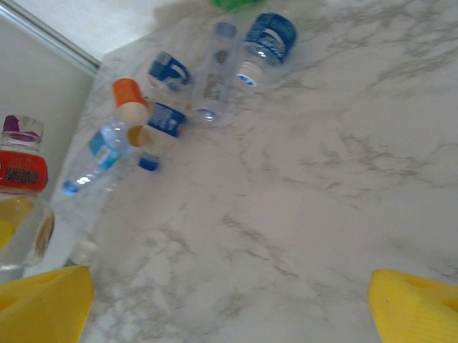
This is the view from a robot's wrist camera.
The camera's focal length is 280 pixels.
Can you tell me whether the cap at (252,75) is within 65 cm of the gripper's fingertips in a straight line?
yes
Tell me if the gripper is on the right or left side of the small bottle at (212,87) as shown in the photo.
right
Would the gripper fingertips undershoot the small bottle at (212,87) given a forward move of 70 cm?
no
